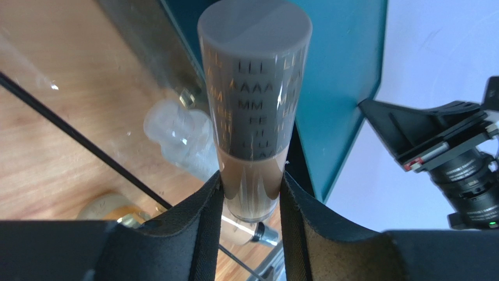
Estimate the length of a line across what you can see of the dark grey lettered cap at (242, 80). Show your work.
Physical size ≈ 3.0 cm
Edge pixels: (206, 80), (301, 80)
Apparent size = 301 - 206 = 95 px
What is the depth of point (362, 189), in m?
0.66
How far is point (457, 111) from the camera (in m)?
0.27
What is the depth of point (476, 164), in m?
0.27
